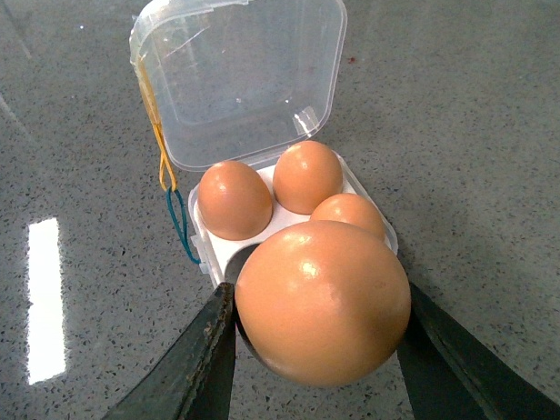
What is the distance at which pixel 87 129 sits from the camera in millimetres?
315

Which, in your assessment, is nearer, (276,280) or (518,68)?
(276,280)

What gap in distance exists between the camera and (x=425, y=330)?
0.253 feet

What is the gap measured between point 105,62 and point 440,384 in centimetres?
43.1

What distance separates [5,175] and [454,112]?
1.259ft

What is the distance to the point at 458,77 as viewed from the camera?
37.0cm

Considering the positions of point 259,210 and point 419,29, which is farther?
point 419,29

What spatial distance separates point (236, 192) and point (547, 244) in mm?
207

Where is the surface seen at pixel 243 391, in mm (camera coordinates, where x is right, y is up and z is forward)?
(-19, -92, 182)

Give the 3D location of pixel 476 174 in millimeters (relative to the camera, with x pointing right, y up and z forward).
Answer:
(153, 28, 281)

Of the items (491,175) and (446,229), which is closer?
(446,229)

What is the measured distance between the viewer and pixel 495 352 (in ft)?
0.635

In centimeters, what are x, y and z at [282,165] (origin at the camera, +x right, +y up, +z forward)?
(0.1, 2.6, 21.0)

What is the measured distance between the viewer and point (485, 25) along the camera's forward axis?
444mm

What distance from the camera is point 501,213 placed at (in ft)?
0.836

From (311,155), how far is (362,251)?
12.8 centimetres

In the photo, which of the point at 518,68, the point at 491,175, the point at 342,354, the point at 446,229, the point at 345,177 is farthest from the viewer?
the point at 518,68

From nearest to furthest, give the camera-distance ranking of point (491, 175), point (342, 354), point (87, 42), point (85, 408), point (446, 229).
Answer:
1. point (342, 354)
2. point (85, 408)
3. point (446, 229)
4. point (491, 175)
5. point (87, 42)

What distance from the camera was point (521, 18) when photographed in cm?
45.5

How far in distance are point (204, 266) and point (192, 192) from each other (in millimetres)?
51

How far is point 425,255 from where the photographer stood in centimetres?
23.4

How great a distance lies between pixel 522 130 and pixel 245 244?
27.0 centimetres

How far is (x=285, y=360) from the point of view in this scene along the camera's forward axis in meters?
0.078
